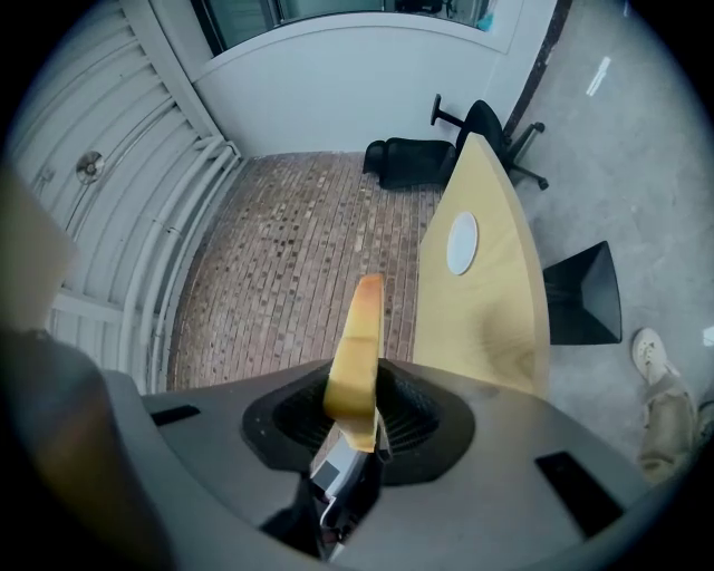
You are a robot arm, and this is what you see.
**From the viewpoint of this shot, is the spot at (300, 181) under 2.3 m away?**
yes

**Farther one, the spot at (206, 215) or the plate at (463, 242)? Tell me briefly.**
The spot at (206, 215), I'd say.

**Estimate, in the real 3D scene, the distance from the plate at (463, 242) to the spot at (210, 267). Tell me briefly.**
approx 1.69 m

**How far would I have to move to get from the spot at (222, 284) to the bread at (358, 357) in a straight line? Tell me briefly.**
It's about 1.44 m.

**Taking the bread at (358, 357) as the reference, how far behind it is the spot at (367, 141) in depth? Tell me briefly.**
Close to 1.18 m.

